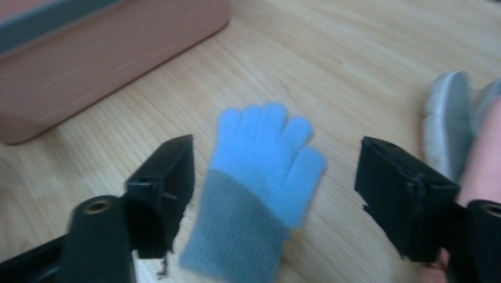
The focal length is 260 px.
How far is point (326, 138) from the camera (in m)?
0.200
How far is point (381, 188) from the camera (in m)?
0.082
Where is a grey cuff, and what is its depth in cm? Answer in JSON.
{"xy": [238, 226], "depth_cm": 15.9}
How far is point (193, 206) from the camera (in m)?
0.178
